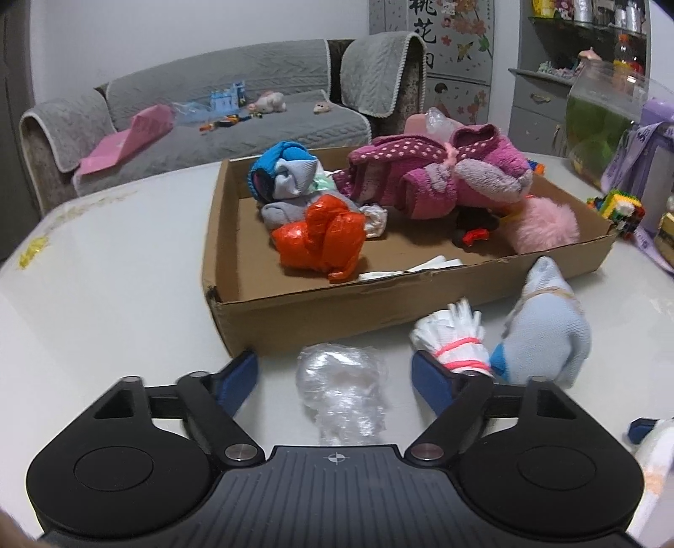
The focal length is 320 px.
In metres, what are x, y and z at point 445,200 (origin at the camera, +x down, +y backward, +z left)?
(-0.067, -0.225, -0.084)

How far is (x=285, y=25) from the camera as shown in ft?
3.898

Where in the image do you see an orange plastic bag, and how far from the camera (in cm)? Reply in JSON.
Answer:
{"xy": [320, 241], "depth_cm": 19.6}

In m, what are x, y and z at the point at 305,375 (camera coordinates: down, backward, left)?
(0.040, -0.140, 0.014)

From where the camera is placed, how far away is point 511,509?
0.132 ft

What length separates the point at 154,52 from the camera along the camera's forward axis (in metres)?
1.073

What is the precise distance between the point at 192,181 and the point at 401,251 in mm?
314

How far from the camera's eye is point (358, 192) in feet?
0.787

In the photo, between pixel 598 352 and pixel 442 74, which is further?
pixel 442 74

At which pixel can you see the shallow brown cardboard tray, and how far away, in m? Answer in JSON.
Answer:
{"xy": [320, 308], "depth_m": 0.147}

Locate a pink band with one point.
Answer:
[453,342]

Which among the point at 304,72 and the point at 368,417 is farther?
the point at 304,72

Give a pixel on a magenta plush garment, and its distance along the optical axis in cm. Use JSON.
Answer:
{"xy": [434, 180], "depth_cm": 21.2}

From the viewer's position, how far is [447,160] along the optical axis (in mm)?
216

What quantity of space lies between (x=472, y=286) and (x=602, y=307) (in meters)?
0.150

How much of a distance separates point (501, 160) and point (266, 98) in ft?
3.926

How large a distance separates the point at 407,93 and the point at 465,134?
0.979 metres

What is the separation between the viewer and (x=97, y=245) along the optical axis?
273 millimetres

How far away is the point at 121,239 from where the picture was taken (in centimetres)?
28.0

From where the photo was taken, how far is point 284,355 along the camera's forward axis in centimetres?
17.0

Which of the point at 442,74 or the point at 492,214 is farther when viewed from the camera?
the point at 442,74
